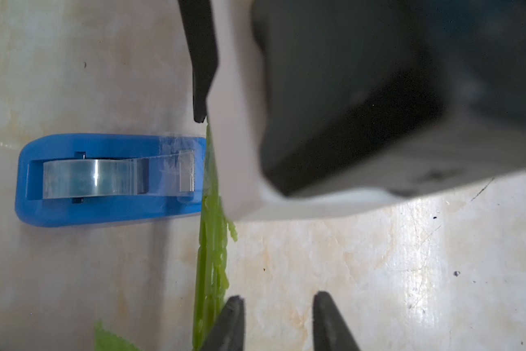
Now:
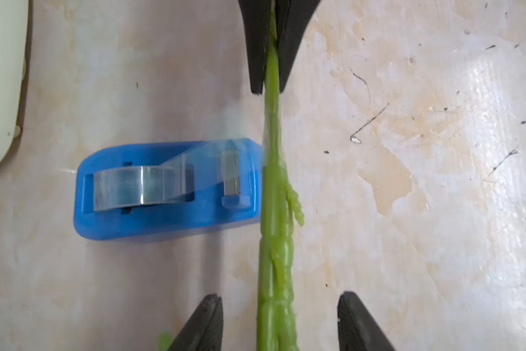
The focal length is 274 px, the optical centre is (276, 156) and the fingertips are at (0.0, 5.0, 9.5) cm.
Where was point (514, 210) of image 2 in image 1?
[409, 214]
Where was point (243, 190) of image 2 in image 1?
[197, 187]
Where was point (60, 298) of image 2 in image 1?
out of view
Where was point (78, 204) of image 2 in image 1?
[21, 190]
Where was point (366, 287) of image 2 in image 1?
[297, 270]
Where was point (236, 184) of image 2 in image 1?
[191, 181]
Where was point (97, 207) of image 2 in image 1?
[46, 196]
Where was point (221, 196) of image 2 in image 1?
[176, 192]
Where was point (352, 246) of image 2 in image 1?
[288, 237]
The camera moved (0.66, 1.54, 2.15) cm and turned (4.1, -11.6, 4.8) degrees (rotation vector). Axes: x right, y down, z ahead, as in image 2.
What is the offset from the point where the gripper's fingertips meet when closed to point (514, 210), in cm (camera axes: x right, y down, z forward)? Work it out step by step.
Match in image 1: (409, 214)
Lens distortion: small, but non-square pixels can throw off triangulation
Depth by eye: about 15.9 cm
Right of the camera: about 13.9 cm
Down from the camera: about 3.0 cm
From the fingertips = (right, down, depth) - fingertips = (13.9, 3.0, 15.9) - (0.0, 5.0, 9.5) = (13.9, -2.0, 6.4) cm
Between the fingers? no
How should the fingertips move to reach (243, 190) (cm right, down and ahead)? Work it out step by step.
Match in image 1: (197, 187)
Lens distortion: small
With the camera's turn undone = (197, 187) rotated by (-4.1, 11.6, -4.8) degrees = (258, 210)
Parallax in y = 210 - 190 = 20 px
Pixels from centre = 210 - 156 = 54 px
Depth = (focal length * move down - pixels from centre * move ahead) / parallax = (274 * 1.54 - 54 * 2.15) / 20 = (421.96 - 116.1) / 20 = 305.86 / 20 = 15.3 cm
Right of the camera = (x - centre x) * depth / focal length = (243 - 276) * 15.3 / 274 = -1.8 cm
Down from the camera = (y - centre y) * depth / focal length = (190 - 156) * 15.3 / 274 = 1.9 cm
From the fingertips = (right, down, depth) - fingertips = (-1.8, 1.9, 15.3) - (0.0, 5.0, 9.5) = (-1.8, -3.1, 5.8) cm
Between the fingers? no
